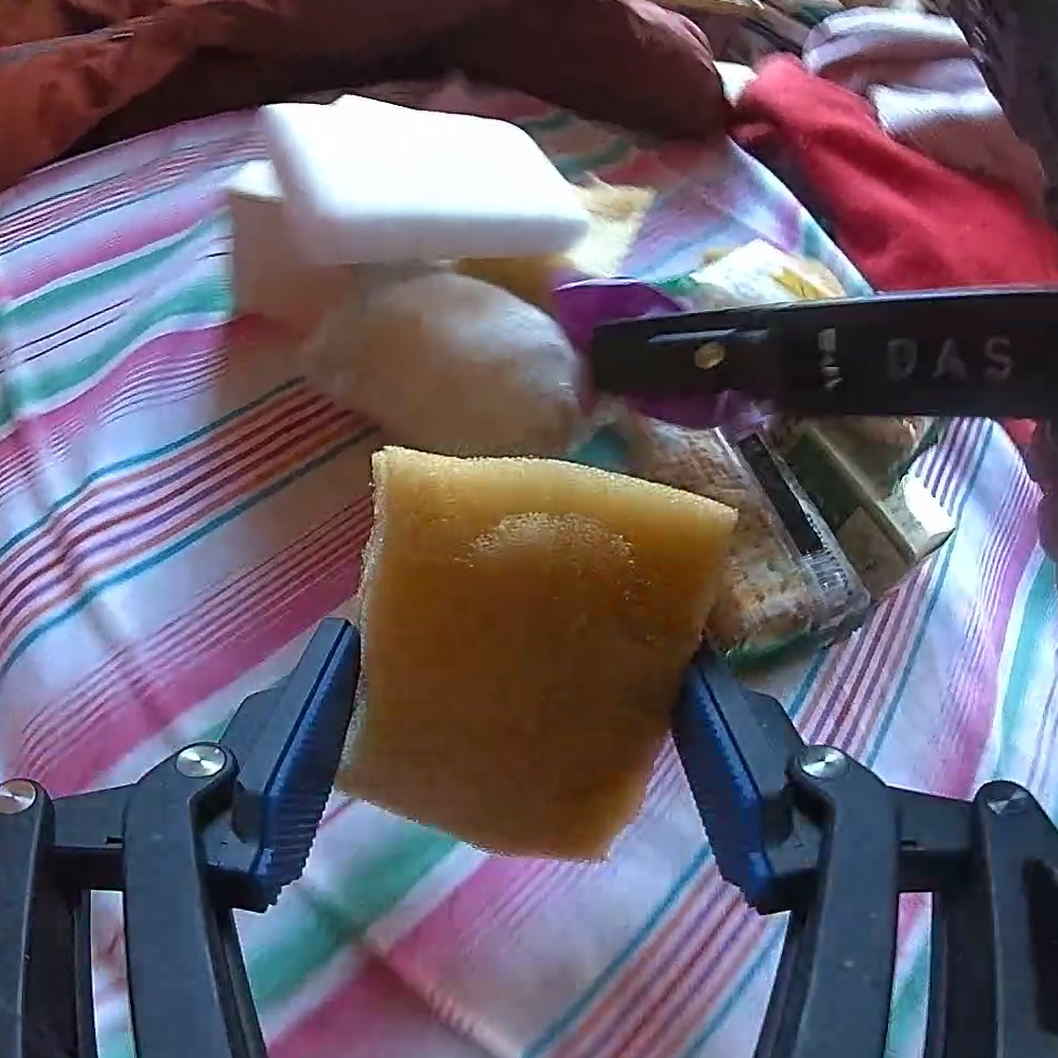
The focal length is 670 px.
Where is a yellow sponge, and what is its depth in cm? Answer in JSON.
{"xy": [533, 599], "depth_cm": 10.2}
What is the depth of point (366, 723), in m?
0.11
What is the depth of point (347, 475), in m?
0.19
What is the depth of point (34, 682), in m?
0.13
